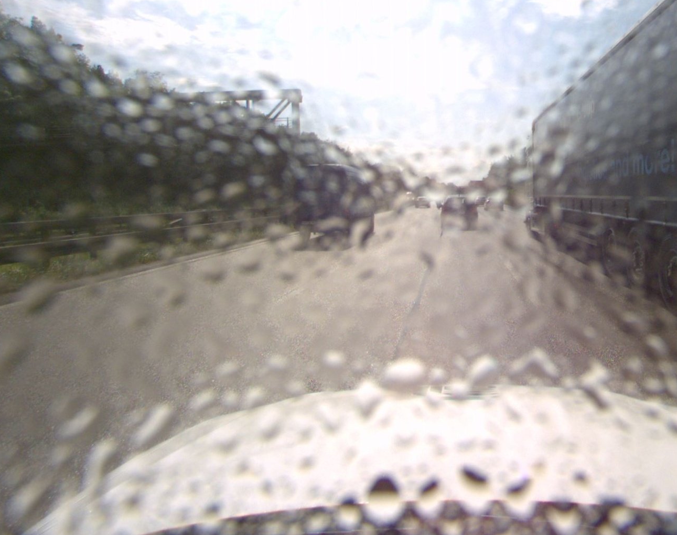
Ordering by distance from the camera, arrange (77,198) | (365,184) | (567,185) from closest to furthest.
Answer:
1. (567,185)
2. (365,184)
3. (77,198)

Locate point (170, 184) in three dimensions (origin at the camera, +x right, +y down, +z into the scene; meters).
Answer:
(-21.75, -11.46, 74.23)

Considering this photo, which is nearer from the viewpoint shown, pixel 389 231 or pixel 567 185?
pixel 567 185

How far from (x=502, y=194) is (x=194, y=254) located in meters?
38.2

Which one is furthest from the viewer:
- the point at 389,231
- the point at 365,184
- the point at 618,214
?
the point at 389,231

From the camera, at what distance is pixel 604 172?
26.2 ft

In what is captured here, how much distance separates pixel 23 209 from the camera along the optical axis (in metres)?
46.7

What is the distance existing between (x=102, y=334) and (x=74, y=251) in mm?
6029

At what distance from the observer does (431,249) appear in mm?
14287

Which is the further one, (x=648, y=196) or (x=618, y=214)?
(x=618, y=214)

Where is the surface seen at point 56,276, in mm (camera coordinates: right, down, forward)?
(-5078, 55, 10987)

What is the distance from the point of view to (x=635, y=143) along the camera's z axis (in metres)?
6.48

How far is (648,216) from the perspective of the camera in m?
6.15

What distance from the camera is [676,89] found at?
5.04 m

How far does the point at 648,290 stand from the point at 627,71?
3207mm

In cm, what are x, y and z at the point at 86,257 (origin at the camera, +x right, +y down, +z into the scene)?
(-563, -34, 1344)

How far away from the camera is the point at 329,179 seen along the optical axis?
16562 millimetres

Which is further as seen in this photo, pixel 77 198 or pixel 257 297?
pixel 77 198

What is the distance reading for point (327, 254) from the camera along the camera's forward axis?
14300 millimetres

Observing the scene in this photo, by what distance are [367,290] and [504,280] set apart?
244cm

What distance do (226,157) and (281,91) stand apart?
5168cm

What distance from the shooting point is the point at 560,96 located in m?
11.3

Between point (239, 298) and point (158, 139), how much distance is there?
27.7m
